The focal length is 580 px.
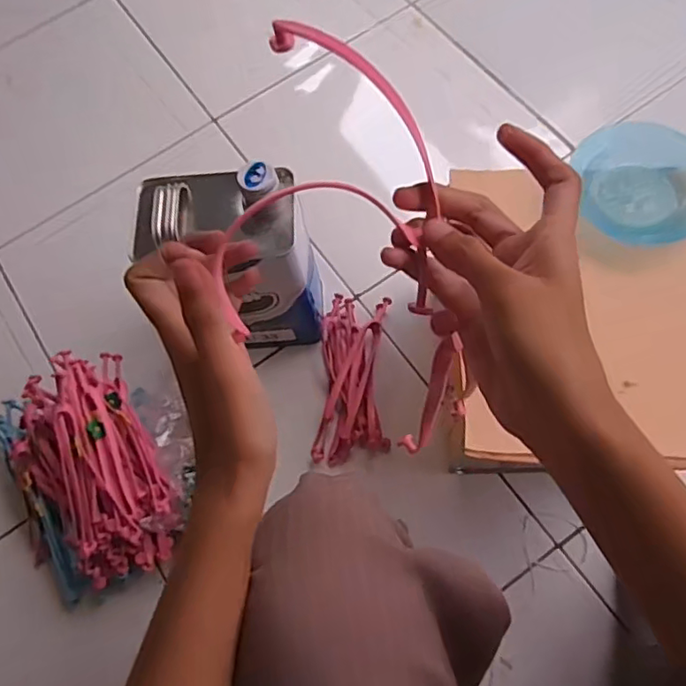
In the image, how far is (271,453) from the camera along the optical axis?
0.863 feet

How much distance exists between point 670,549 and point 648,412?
250 millimetres

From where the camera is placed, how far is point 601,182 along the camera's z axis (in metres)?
0.53

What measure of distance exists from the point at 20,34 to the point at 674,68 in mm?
1149

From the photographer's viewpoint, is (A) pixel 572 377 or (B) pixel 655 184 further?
(B) pixel 655 184

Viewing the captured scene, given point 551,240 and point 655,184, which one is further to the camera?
point 655,184

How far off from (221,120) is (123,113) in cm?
16.4

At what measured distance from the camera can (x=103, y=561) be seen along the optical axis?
626 millimetres

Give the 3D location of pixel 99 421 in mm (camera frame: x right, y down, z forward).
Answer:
(-261, 84, 620)

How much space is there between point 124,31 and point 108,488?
79.2 centimetres

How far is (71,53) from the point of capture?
0.98 metres

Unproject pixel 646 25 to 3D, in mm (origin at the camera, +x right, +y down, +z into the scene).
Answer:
(538, -563, 1024)

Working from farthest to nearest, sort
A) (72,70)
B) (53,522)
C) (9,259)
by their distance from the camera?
(72,70) > (9,259) > (53,522)

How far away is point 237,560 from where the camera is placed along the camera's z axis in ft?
0.90

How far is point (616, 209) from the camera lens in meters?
0.53

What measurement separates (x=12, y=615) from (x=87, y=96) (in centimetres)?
77.6

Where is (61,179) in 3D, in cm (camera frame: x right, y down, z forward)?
(-44.0, -25.5, 90.3)

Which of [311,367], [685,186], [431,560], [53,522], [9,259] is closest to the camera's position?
[431,560]

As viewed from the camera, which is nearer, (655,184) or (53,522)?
(655,184)

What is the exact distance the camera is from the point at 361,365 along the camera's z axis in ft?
2.37

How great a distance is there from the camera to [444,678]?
11.97 inches

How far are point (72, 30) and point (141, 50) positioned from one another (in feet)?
0.45

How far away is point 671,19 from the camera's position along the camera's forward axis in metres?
0.99
